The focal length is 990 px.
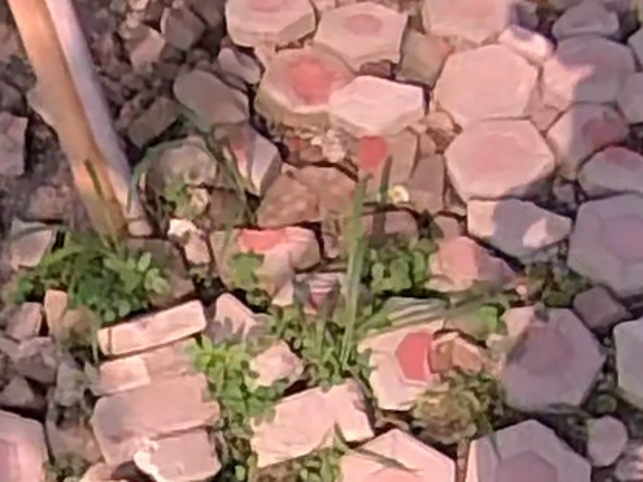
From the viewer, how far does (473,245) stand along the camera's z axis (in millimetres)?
1876

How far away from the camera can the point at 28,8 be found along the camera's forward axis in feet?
5.117

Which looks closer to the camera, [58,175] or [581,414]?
[581,414]

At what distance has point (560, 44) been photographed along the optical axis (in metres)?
2.233

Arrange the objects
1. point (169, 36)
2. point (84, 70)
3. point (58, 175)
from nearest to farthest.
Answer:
1. point (84, 70)
2. point (58, 175)
3. point (169, 36)

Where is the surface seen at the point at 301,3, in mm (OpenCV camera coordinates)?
(-48, -548, 2343)

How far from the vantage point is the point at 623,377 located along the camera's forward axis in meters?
1.713

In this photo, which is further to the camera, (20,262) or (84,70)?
(20,262)

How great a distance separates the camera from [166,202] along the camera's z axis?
198.0cm

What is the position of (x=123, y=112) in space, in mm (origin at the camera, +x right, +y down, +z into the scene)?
(-439, -282, 2202)

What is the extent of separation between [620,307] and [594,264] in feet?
0.331

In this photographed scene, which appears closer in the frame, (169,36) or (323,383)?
(323,383)

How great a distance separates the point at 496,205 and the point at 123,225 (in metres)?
0.739

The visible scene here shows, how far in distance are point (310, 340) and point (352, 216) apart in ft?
1.158

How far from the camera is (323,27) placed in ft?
7.549

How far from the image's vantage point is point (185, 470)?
5.338 ft

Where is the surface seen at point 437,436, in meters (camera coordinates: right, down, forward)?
(0.199, 0.335, 1.667)

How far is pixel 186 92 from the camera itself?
2091 mm

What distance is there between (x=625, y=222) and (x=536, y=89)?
0.399 meters

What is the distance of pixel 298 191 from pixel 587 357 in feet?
2.144

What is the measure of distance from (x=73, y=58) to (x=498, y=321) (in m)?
0.864

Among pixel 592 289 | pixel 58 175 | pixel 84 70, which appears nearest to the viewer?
pixel 84 70

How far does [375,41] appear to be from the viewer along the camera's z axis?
228.0 centimetres
